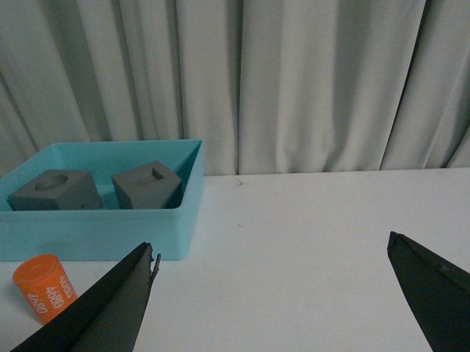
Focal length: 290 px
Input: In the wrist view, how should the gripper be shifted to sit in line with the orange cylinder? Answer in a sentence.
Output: Slide 23 centimetres to the left and 19 centimetres down.
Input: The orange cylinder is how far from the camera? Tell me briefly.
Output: 32 centimetres from the camera.
